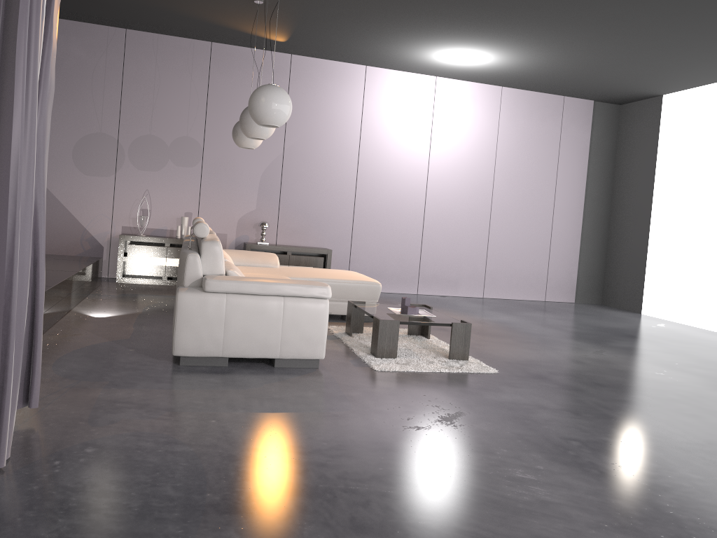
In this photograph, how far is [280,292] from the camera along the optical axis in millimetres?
3804

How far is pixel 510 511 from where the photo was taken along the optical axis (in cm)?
214

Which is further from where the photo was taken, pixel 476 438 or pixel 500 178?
pixel 500 178

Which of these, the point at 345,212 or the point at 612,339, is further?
the point at 345,212

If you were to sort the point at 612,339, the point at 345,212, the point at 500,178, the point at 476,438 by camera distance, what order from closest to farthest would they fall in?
1. the point at 476,438
2. the point at 612,339
3. the point at 345,212
4. the point at 500,178

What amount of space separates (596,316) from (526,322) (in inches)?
60.6

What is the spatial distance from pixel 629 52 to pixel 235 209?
4.91m

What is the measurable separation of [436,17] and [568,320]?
3730 mm

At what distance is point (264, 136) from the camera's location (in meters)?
5.12

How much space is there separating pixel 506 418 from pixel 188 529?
1.87 m

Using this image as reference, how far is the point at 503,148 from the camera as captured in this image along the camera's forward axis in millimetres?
8791

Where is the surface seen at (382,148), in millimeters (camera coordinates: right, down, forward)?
(324, -1210, 8328)

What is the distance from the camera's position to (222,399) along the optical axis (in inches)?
123

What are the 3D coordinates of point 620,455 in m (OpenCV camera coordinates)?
(1.18, 0.98, 2.80)

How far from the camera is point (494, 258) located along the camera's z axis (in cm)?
884

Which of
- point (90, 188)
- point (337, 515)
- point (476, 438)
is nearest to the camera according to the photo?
point (337, 515)

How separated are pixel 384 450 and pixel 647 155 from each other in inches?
295

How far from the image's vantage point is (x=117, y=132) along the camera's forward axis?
7457 mm

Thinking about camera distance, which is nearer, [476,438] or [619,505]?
[619,505]

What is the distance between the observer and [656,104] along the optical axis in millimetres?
8551

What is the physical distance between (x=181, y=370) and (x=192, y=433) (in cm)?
103

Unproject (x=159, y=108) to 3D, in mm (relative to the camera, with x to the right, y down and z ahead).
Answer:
(-2422, -1579, 7568)

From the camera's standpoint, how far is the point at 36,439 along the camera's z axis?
2415mm
